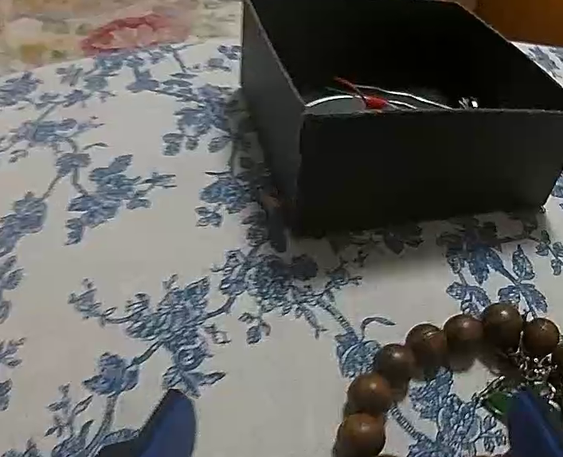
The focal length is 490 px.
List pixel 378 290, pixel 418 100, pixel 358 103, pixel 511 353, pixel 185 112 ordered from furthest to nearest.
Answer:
1. pixel 418 100
2. pixel 185 112
3. pixel 358 103
4. pixel 378 290
5. pixel 511 353

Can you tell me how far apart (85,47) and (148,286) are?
0.990m

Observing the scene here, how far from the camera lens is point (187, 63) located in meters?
0.296

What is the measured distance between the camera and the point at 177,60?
11.77 inches

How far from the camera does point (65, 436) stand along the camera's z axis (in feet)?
0.426

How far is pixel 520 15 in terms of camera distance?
5.084 feet

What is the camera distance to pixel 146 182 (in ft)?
0.699

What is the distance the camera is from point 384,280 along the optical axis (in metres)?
0.179

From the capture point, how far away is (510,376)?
15.0 cm

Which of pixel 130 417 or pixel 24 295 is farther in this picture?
pixel 24 295

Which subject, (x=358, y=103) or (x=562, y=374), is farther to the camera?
(x=358, y=103)

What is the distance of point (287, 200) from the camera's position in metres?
0.196

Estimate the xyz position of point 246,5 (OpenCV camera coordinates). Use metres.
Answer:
(-0.020, -0.110, 0.225)

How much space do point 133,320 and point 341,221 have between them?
0.086 meters

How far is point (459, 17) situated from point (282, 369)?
225 mm

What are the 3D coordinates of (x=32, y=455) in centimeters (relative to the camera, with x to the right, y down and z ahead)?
(-7.9, 6.6, 12.5)

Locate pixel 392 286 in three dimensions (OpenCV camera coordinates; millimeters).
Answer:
(41, 21, 177)

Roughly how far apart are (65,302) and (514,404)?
0.489ft

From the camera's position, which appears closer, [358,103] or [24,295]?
[24,295]

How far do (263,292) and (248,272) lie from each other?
0.036ft

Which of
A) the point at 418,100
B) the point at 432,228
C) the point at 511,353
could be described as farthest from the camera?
the point at 418,100

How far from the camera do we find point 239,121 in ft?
0.820

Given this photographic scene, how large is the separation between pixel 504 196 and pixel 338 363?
4.37 inches
